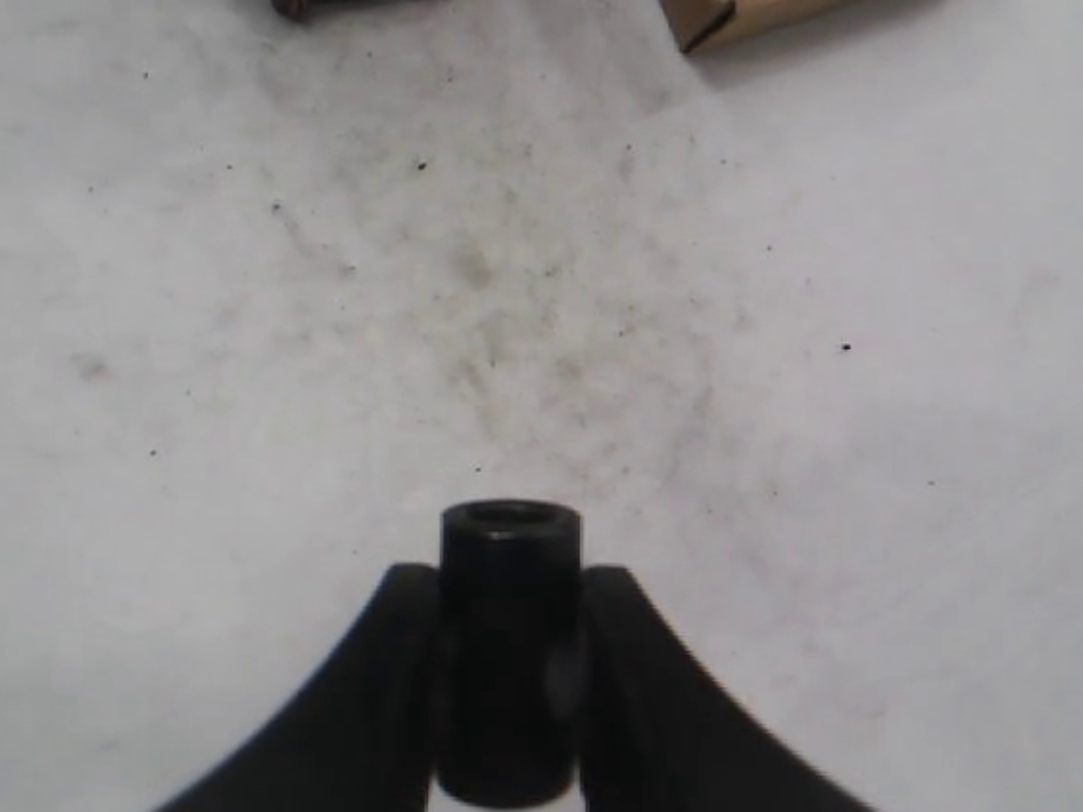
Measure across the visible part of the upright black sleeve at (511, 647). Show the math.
Physical size ~ 3.6 cm
Opposite edges: (511, 500), (511, 809)
Apparent size = 809 - 500 = 309 px
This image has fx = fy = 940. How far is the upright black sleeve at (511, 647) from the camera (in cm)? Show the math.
Distance from the camera = focal length * physical size / apparent size = 940 * 3.6 / 309 = 11.0 cm
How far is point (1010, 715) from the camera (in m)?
0.370
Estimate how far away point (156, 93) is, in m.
0.330
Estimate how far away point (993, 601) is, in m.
0.376
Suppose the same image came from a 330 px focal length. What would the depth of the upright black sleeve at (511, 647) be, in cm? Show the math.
Distance from the camera = focal length * physical size / apparent size = 330 * 3.6 / 309 = 3.8 cm
